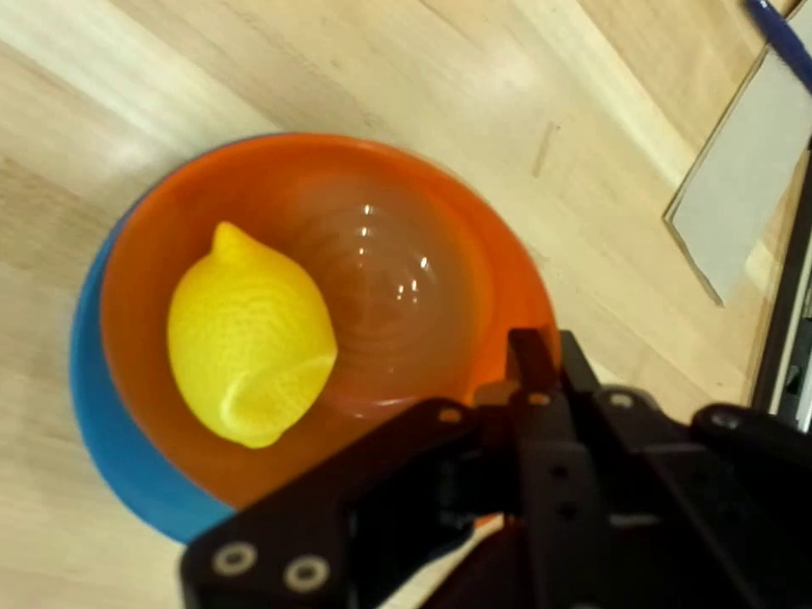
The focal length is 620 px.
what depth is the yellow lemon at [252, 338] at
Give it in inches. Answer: 6.2
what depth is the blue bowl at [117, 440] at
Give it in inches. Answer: 6.5
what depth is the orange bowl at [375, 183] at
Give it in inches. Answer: 6.7
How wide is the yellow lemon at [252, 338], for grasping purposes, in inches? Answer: 1.8
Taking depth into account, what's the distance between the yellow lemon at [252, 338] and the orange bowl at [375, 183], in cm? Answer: 5.3
